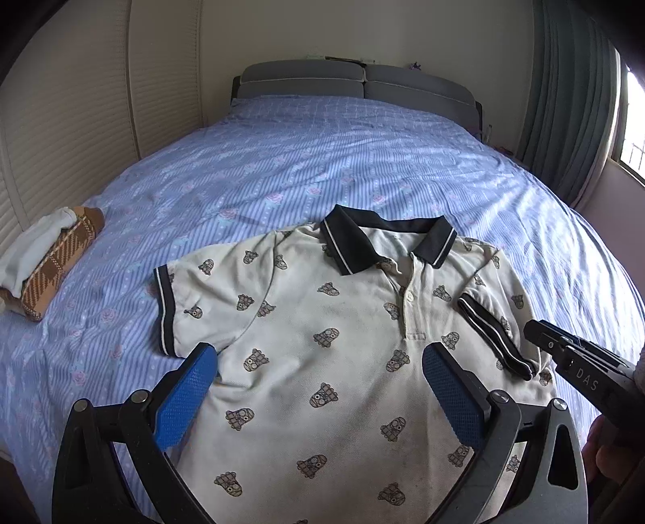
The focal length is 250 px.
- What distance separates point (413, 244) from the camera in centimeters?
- 29.3 centimeters
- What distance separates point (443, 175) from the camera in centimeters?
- 49.5 centimeters
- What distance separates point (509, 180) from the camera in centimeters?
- 59.6 centimeters
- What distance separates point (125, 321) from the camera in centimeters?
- 20.2 centimeters
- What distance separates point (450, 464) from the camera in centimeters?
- 13.2 centimeters
